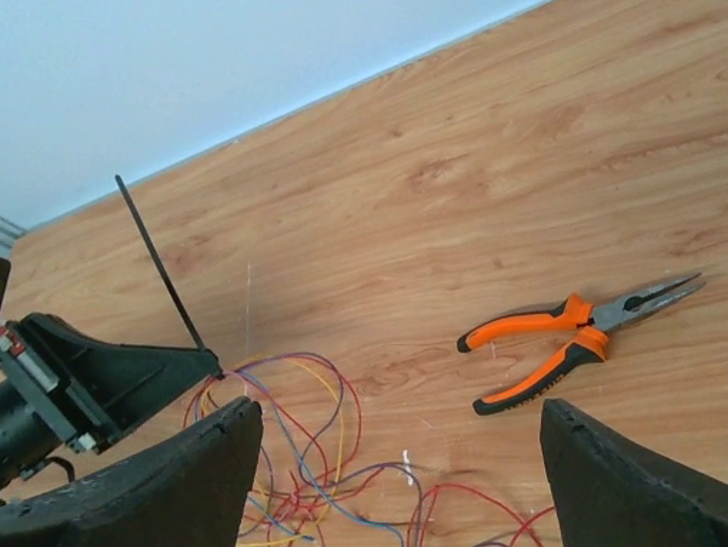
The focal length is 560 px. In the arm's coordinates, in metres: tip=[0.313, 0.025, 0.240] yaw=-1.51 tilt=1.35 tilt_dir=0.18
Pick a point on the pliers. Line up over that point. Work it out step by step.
Pliers: pixel (593, 320)
Going straight down, the gripper lands at: (575, 519)
Error right in the picture ≈ 0.031 m
Error up in the picture ≈ 0.116 m
Picture right, in the arm's axes = (cos(yaw), sin(yaw)) = (cos(-1.51), sin(-1.51)) = (0.061, -0.998)
Picture up, in the arm's axes = (-sin(yaw), cos(yaw)) = (0.998, 0.061)
Move = error right · picture right + error up · picture up = 0.031 · (0.061, -0.998) + 0.116 · (0.998, 0.061) = (0.118, -0.024) m
Target = tip + move = (0.313, 0.025) + (0.118, -0.024) = (0.431, 0.001) m
Distance to move = √(0.118² + (-0.024)²) = 0.120 m
Lined up to begin with (within 0.02 m)? 0.120 ≥ 0.02, so no
